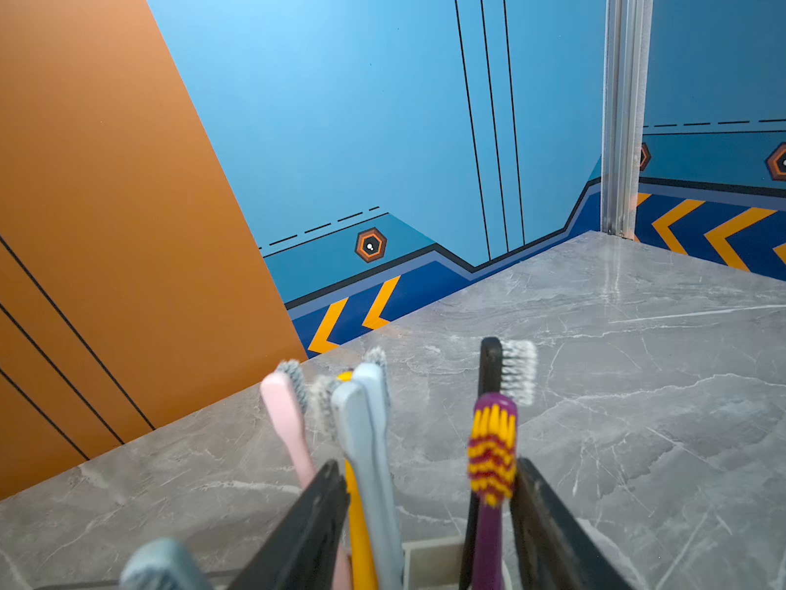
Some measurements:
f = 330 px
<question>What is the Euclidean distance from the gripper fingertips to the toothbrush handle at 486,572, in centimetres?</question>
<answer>2.5 centimetres</answer>
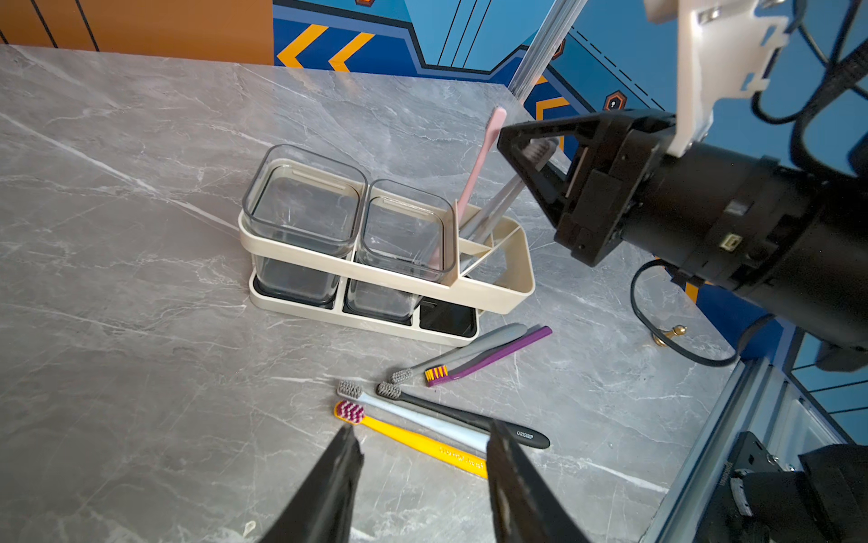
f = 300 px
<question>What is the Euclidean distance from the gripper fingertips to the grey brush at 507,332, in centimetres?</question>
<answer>27.9 centimetres</answer>
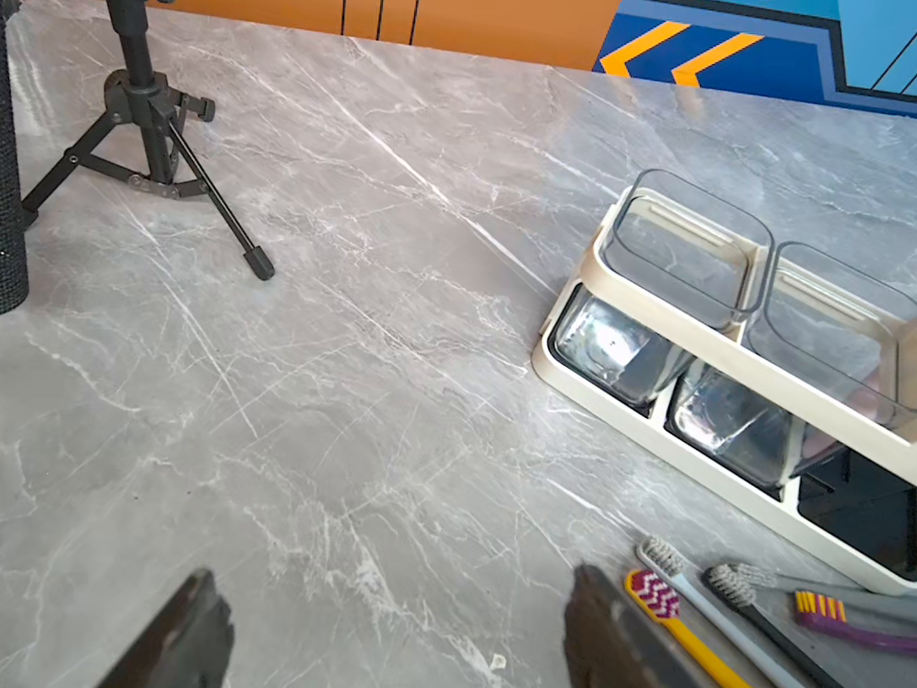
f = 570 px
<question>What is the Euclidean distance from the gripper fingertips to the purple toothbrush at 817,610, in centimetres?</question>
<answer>31.1 centimetres</answer>
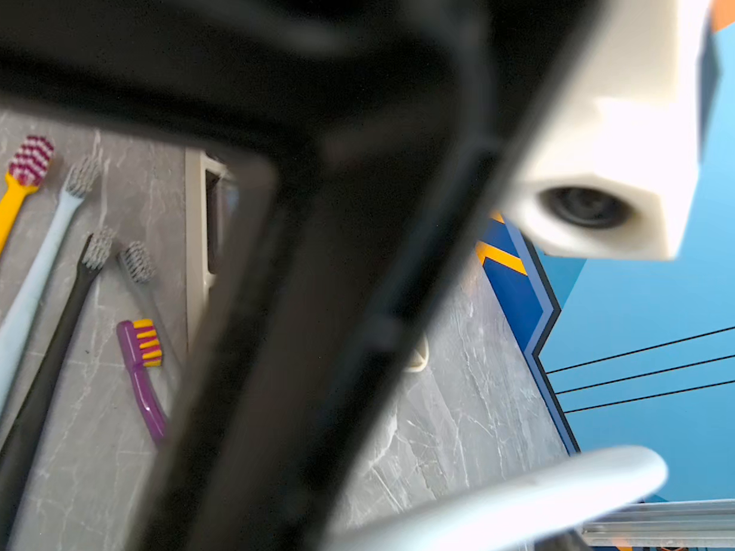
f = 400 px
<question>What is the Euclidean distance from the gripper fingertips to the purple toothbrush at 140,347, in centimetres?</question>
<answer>18.1 centimetres</answer>
